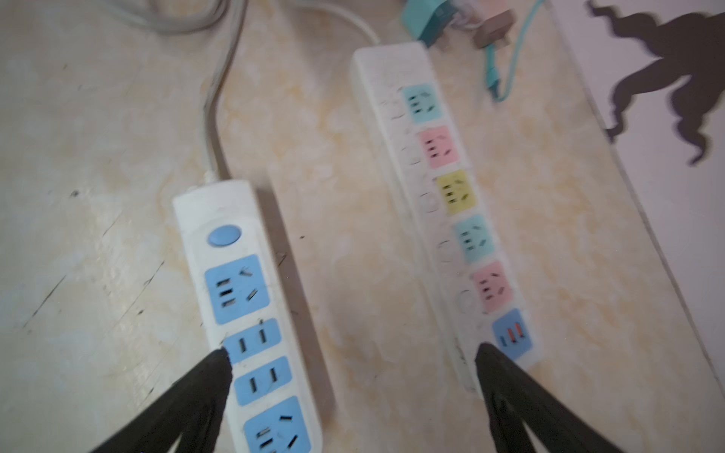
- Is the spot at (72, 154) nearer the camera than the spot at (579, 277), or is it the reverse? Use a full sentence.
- Of the spot at (579, 277) and the spot at (72, 154), the one nearer the lens is the spot at (72, 154).
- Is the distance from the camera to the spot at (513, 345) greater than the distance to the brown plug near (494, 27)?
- no
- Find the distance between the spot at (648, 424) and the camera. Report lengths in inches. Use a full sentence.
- Seen from the camera, the spot at (648, 424) lies at a depth of 11.2 in.
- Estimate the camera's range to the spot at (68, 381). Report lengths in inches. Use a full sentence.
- Relative to the camera, the spot at (68, 381) sits at a depth of 6.2 in.
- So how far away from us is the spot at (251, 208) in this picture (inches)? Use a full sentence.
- The camera sees the spot at (251, 208) at a depth of 7.0 in.
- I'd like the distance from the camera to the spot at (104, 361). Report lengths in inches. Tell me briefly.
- The depth of the spot at (104, 361) is 6.4 in.
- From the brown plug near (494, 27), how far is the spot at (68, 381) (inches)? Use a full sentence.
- The distance of the brown plug near (494, 27) from the spot at (68, 381) is about 18.5 in.
